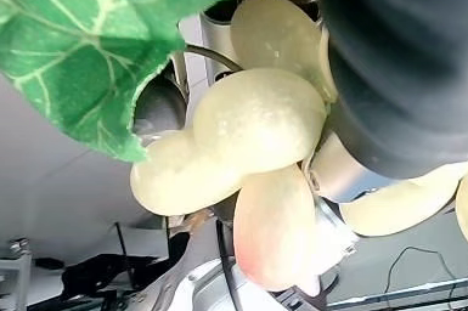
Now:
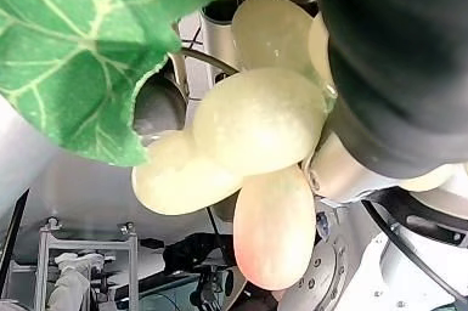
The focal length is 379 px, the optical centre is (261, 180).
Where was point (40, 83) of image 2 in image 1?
moved
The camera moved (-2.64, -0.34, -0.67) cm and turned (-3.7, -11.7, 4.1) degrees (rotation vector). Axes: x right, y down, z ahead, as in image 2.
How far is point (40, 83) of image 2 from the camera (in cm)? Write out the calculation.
Match in image 1: it moved, so can't triangulate
Depth ≈ 7.6 cm
